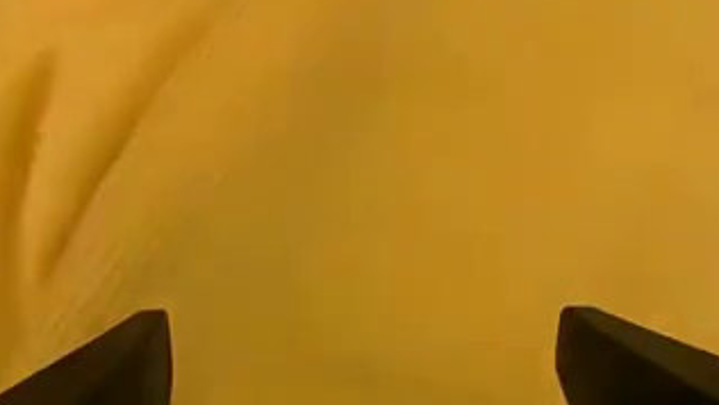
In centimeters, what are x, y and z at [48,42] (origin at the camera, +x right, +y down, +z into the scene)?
(-5.7, -2.9, 13.0)

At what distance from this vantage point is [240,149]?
0.432 ft

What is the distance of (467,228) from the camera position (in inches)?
5.89

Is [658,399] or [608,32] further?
[608,32]

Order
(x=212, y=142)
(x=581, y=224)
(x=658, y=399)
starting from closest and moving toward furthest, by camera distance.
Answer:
1. (x=658, y=399)
2. (x=212, y=142)
3. (x=581, y=224)

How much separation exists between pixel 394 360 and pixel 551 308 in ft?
0.114

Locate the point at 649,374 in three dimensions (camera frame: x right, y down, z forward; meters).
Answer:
(0.032, 0.019, 0.085)

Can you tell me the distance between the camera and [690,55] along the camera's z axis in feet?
0.512

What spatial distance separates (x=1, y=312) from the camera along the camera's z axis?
13.2 cm

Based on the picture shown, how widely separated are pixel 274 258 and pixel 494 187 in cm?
4.7

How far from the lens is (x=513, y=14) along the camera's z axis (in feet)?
0.483

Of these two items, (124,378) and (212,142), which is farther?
(212,142)

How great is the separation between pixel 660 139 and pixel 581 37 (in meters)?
0.027

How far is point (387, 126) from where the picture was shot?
14.2 centimetres

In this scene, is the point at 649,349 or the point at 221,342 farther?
the point at 221,342

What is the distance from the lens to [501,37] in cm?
14.7

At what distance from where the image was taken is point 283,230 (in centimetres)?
13.7

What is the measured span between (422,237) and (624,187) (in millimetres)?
44

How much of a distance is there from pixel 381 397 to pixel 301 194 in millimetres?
43

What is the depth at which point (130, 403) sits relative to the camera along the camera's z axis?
0.088 metres

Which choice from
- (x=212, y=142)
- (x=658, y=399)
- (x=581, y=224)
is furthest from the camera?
(x=581, y=224)

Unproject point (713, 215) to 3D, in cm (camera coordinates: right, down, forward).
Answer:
(7.3, 0.3, 15.9)
